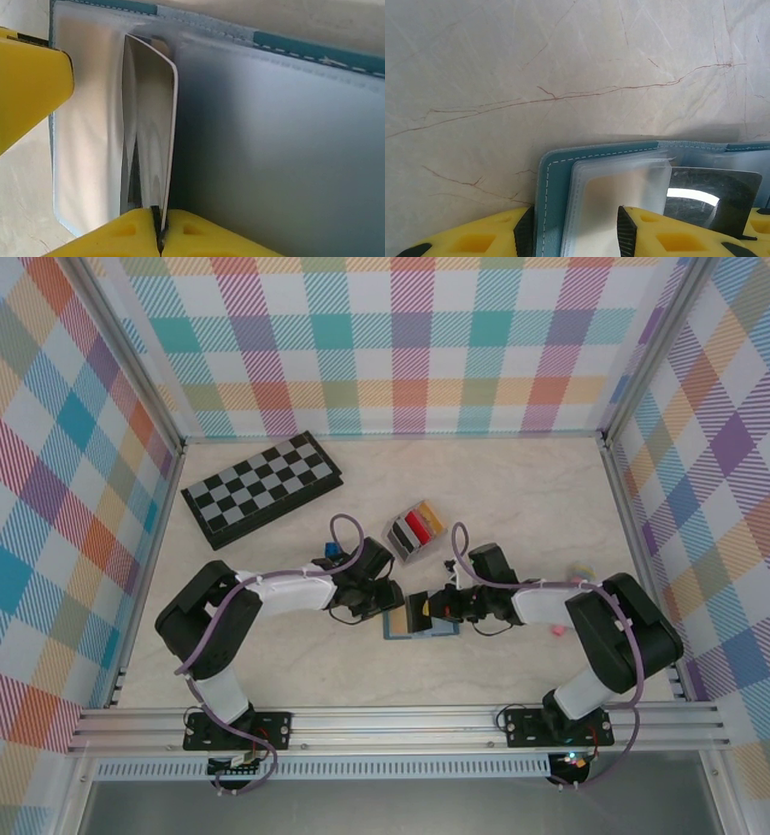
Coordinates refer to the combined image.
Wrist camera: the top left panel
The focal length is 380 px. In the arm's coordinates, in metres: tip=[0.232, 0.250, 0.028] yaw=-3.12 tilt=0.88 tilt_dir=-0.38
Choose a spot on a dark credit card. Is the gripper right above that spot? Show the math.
Dark credit card: at (151, 127)
Where the gripper would land: (198, 213)
Offset right in the picture ≈ -0.014 m
Offset up in the picture ≈ 0.022 m
Picture right, in the arm's axes = (cos(yaw), sin(yaw)) = (cos(-3.12), sin(-3.12)) = (-1.000, -0.022)
Picture up, in the arm's axes = (-sin(yaw), cos(yaw)) = (0.022, -1.000)
Move = offset right · picture right + offset up · picture up = -0.014 · (-1.000, -0.022) + 0.022 · (0.022, -1.000) = (0.014, -0.022) m
Goal = tip + move = (0.232, 0.250) + (0.014, -0.022) = (0.246, 0.228) m
Distance to move = √(0.014² + (-0.022)²) = 0.026 m
Lined up (within 0.02 m)? 0.026 ≥ 0.02, so no
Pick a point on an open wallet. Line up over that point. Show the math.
Open wallet: at (312, 146)
Where the gripper would land: (198, 213)
Offset right in the picture ≈ 0.031 m
Offset up in the picture ≈ 0.025 m
Picture right, in the arm's axes = (cos(yaw), sin(yaw)) = (cos(-3.12), sin(-3.12)) = (-1.000, -0.022)
Picture up, in the arm's axes = (-sin(yaw), cos(yaw)) = (0.022, -1.000)
Move = offset right · picture right + offset up · picture up = 0.031 · (-1.000, -0.022) + 0.025 · (0.022, -1.000) = (-0.030, -0.026) m
Goal = tip + move = (0.232, 0.250) + (-0.030, -0.026) = (0.202, 0.224) m
Distance to move = √((-0.030)² + (-0.026)²) = 0.040 m
Lined up before the move (within 0.02 m)? 0.040 ≥ 0.02, so no
